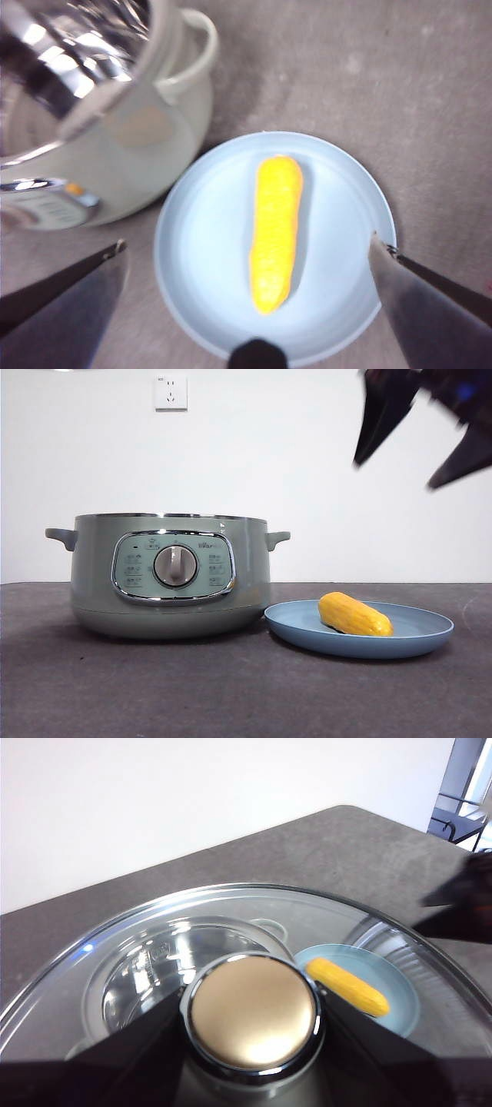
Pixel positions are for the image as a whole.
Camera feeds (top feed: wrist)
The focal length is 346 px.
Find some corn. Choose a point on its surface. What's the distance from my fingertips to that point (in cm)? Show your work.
Where the fingertips would meet: at (251, 250), depth ≈ 13.4 cm
Corn: at (275, 231), depth ≈ 27.4 cm
Ahead = object depth - fingertip depth = 27.4 - 13.4 = 14.0 cm
Right of the fingertips ≈ 1.9 cm
Down from the fingertips ≈ 1.3 cm
Total distance = √(ahead² + right² + down²) = √(14.0² + 1.9² + 1.3²) = 14.2 cm
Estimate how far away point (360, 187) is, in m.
0.301
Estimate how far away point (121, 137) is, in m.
0.246
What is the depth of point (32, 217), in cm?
26.7
